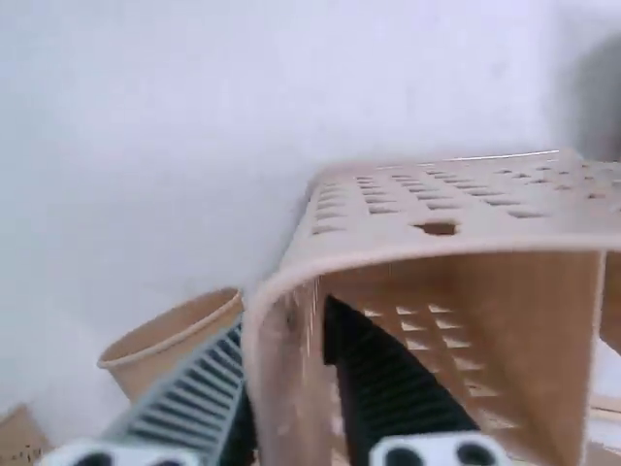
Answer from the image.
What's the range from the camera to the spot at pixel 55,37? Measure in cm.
About 25.5 cm.
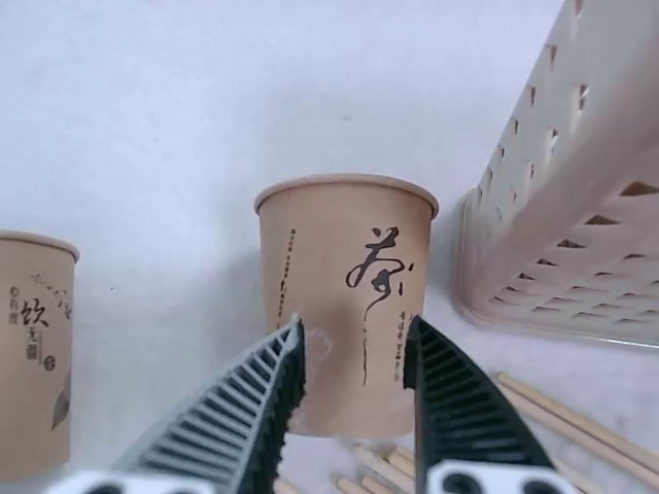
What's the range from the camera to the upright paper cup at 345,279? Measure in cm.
About 13.8 cm.
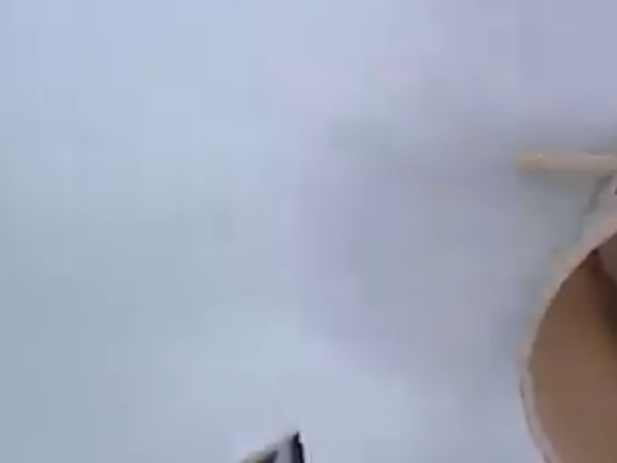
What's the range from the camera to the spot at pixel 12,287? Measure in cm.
About 29.4 cm.
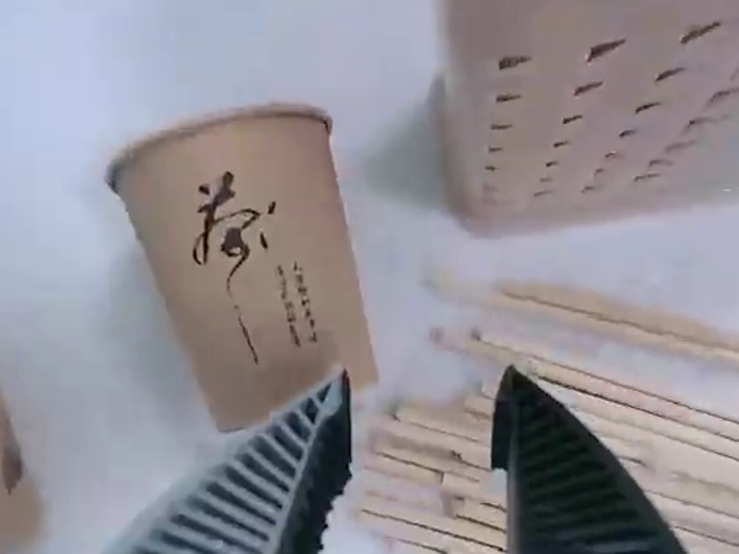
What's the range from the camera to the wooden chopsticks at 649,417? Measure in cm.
About 22.3 cm.
